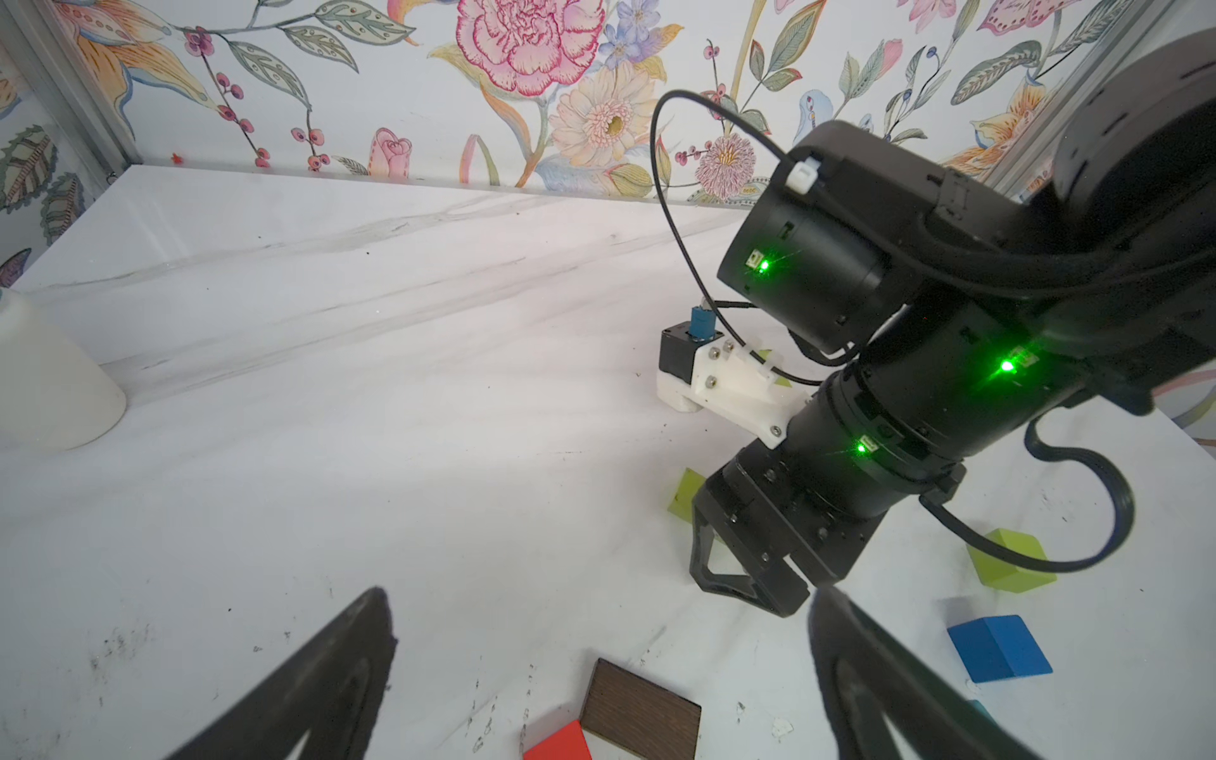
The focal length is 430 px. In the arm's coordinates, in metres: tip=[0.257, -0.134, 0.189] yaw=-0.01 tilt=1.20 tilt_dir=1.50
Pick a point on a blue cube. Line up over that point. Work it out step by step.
Blue cube: at (994, 642)
Where the gripper would land: (539, 711)
Error right in the picture ≈ 0.275 m
Error up in the picture ≈ 0.032 m
Picture right, in the arm's axes = (cos(yaw), sin(yaw)) = (cos(-0.01), sin(-0.01)) = (1.000, -0.010)
Picture up, in the arm's axes = (-sin(yaw), cos(yaw)) = (0.010, 1.000)
Move = error right × picture right + error up × picture up = 0.275 × (1.000, -0.010) + 0.032 × (0.010, 1.000) = (0.275, 0.029) m
New position = tip + move = (0.257, -0.134) + (0.275, 0.029) = (0.532, -0.105) m
Distance to move = √(0.275² + 0.029²) = 0.277 m
Already lined up (within 0.02 m)? 0.277 ≥ 0.02, so no
